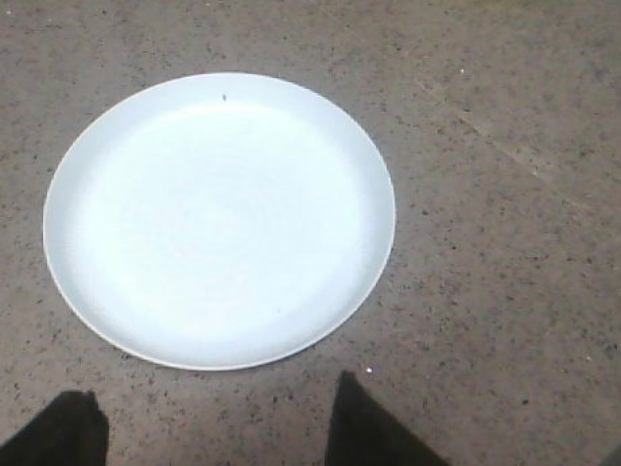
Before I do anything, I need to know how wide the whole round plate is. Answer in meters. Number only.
0.182
